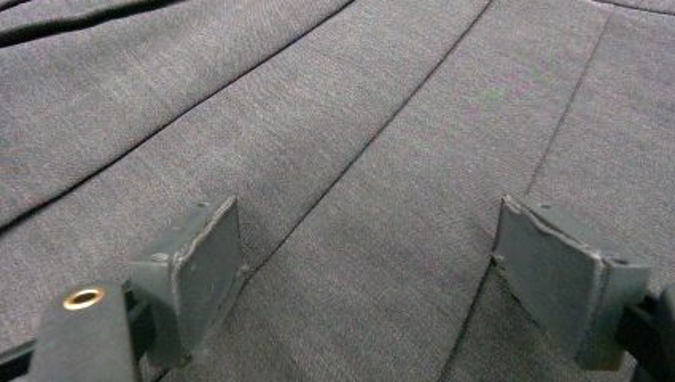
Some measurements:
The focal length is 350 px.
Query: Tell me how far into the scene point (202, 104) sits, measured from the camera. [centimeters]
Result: 13.8 cm.
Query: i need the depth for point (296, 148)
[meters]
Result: 0.125 m.
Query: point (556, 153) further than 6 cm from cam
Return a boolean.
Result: True
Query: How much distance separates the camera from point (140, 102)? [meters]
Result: 0.138 m.
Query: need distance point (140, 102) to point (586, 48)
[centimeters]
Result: 18.7 cm.
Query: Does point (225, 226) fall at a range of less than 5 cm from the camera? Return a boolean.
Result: False
